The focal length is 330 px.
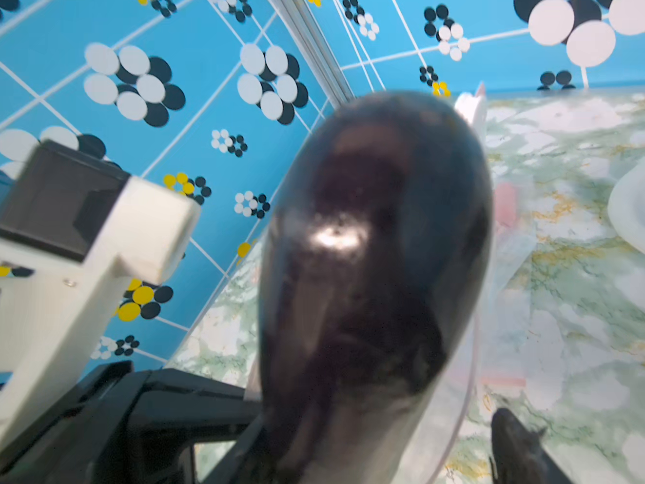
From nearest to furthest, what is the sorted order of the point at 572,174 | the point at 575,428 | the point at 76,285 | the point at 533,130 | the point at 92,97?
the point at 76,285 → the point at 575,428 → the point at 572,174 → the point at 533,130 → the point at 92,97

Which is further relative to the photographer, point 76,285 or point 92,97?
point 92,97

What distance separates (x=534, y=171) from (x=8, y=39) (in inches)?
24.63

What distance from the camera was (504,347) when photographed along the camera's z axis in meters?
0.28

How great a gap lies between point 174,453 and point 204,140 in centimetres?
52.7

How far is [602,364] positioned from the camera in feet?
0.76

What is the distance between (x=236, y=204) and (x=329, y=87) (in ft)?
0.99

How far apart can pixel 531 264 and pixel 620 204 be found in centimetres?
12.1

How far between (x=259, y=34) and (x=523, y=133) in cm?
47.0

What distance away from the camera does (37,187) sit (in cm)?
11.5

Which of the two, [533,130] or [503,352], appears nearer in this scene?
[503,352]

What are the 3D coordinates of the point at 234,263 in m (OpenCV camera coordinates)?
(-0.158, 0.038, 0.649)

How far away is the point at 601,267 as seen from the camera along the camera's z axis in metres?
0.27

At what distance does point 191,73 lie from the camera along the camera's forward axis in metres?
0.55

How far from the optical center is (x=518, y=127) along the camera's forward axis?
419mm

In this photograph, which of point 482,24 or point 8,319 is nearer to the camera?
point 8,319

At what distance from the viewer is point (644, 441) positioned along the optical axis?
0.20 meters

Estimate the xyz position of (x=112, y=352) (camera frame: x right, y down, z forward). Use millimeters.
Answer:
(-312, 157, 558)

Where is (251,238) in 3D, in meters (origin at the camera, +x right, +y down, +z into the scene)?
(-0.129, -0.006, 0.664)

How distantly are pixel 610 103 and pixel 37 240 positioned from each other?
53.3 cm

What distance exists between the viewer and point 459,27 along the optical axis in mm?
460

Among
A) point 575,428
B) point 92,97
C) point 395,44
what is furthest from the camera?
point 395,44

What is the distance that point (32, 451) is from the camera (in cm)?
10.8
